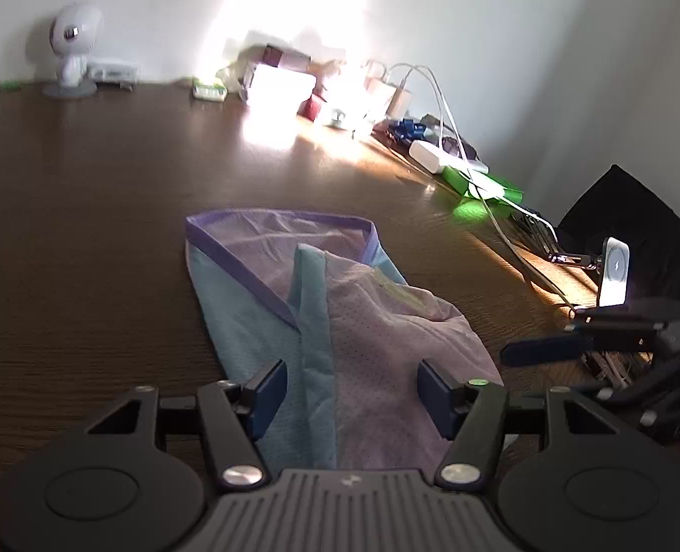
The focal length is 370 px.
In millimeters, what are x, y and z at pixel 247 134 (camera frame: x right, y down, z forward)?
(-114, -172, 424)

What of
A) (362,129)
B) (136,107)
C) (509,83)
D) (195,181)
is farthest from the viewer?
(509,83)

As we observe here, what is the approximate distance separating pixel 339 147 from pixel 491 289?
0.908 feet

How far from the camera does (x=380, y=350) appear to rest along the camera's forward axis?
0.15 metres

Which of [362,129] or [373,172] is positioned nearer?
[373,172]

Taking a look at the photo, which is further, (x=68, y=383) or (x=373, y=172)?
(x=373, y=172)

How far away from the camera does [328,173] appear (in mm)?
406

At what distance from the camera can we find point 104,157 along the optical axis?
0.29 metres

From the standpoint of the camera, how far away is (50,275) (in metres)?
0.18

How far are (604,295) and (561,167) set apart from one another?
2.836 ft

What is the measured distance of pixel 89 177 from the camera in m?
0.26

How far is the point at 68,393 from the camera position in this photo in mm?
139

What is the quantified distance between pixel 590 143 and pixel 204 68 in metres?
1.15

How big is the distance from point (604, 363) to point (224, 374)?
34.1cm

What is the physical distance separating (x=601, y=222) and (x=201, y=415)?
0.97 m

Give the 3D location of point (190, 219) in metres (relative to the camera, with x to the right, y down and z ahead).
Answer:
(-0.104, -0.039, 0.244)

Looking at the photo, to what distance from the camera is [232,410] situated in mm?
87

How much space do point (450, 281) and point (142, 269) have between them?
24.8cm

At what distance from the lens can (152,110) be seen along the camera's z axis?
0.40m

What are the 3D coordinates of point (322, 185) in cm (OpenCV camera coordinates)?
(-1.8, -9.3, 37.8)

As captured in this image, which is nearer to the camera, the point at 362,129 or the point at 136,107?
the point at 136,107

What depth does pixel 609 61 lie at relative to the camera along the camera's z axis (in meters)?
0.75

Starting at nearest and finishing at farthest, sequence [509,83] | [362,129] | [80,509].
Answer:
[80,509], [362,129], [509,83]
